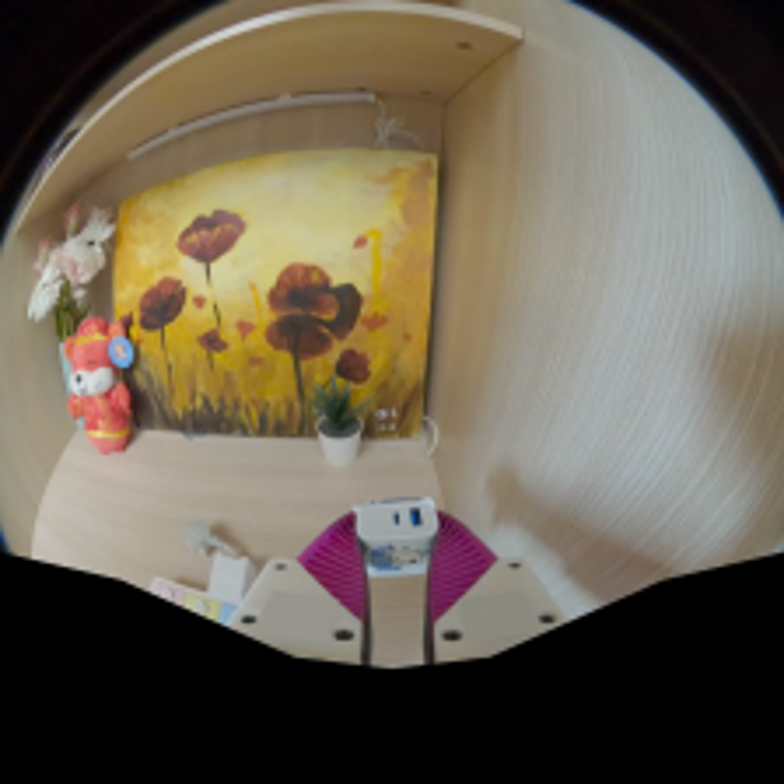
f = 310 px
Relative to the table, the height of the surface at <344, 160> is 0.376m.
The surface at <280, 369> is 0.112m above the table.
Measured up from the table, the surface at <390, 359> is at 0.124m.
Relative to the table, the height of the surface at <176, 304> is 0.207m.
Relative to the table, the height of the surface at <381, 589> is 0.000m.
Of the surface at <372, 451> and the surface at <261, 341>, the surface at <372, 451> is lower.
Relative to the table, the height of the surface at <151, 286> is 0.239m.
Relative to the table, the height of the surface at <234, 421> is 0.033m.
